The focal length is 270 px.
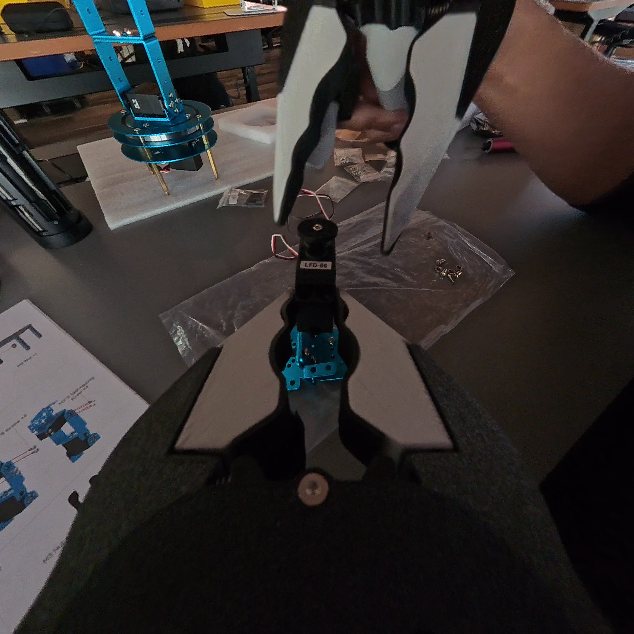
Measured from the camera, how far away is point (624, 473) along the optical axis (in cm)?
15.7

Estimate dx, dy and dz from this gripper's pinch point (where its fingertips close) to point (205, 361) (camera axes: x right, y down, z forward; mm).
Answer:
(-36, 29, -66)

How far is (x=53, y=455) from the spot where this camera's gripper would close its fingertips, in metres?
0.202

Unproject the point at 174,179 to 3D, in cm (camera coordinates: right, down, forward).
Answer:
(-20.3, -19.6, 37.8)

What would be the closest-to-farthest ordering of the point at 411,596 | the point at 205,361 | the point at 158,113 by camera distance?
the point at 411,596 → the point at 205,361 → the point at 158,113

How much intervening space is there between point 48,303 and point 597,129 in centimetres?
54.7

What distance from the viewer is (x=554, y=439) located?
17.6 centimetres

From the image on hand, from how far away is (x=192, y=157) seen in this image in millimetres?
328

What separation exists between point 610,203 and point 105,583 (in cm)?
48.4

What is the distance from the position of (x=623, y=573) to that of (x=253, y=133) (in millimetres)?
589

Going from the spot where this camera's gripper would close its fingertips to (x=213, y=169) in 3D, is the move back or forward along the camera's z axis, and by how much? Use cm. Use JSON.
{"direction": "forward", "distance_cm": 21.3}

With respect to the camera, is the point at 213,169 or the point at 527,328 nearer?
the point at 527,328

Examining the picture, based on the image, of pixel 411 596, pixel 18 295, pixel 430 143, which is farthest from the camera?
pixel 18 295

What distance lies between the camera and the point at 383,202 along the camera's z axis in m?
0.343

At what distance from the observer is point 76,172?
40.6 cm

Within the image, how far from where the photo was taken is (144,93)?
0.298 meters

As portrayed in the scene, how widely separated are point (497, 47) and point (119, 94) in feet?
1.227

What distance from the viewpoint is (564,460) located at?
0.551ft

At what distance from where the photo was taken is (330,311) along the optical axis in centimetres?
13.2

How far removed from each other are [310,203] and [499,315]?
248 mm

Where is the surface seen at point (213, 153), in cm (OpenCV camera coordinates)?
(-16.6, -26.2, 42.6)

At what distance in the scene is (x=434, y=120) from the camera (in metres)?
0.120

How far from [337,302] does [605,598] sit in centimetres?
19.1

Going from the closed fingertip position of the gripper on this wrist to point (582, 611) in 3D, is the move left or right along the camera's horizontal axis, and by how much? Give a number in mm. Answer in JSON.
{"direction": "right", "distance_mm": 41}

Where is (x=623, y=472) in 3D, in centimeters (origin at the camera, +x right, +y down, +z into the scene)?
(18.1, 9.2, 15.7)

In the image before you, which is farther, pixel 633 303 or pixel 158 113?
pixel 158 113

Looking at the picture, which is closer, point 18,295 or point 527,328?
point 527,328
